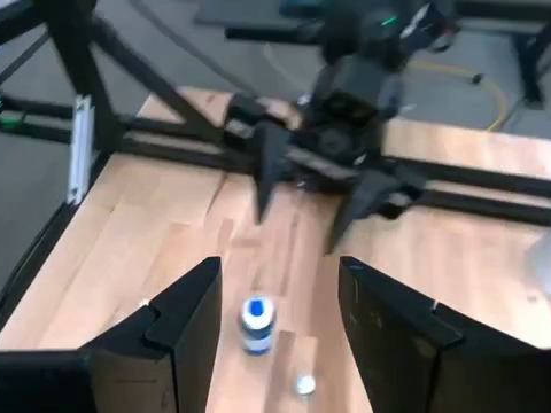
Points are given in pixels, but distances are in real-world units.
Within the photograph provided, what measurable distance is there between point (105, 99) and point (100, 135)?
70mm

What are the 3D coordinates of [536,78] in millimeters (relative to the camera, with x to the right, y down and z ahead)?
(1405, -692, 2101)

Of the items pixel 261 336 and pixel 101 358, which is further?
pixel 261 336

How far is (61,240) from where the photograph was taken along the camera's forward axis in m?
0.483

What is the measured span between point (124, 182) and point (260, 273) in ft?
0.834

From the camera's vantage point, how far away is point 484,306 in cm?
46.1

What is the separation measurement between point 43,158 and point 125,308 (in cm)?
160.9

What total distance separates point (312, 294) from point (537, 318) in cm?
26.2

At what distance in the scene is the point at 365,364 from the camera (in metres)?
0.088

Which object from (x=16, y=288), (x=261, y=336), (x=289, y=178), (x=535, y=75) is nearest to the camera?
(x=261, y=336)

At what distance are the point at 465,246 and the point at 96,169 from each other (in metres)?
0.544

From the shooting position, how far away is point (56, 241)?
1.579ft

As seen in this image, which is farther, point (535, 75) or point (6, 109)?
point (535, 75)

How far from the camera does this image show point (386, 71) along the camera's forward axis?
0.311m

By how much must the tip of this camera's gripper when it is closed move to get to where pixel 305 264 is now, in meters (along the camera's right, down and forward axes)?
(0.036, 0.056, 0.373)

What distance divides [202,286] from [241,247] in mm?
412

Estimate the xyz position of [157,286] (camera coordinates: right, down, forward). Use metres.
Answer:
(-0.147, 0.099, 0.451)

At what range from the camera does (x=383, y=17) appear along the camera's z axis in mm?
321

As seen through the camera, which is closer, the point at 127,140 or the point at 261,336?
the point at 261,336

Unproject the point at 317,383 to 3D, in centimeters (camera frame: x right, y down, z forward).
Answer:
(4.4, 18.9, 39.8)

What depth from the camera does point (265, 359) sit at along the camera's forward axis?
40.8 cm

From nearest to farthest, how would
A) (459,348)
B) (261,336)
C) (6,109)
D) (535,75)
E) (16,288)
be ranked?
1. (459,348)
2. (261,336)
3. (16,288)
4. (6,109)
5. (535,75)

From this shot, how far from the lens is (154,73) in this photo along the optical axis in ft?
1.553

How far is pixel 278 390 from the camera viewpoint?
39.1cm

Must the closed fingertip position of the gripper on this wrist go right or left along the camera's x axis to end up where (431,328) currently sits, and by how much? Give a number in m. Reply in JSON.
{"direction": "right", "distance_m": 0.025}

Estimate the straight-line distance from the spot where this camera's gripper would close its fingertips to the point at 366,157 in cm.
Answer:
24.9

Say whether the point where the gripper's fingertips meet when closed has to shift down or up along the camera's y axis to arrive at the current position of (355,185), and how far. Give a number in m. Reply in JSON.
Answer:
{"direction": "up", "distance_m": 0.037}
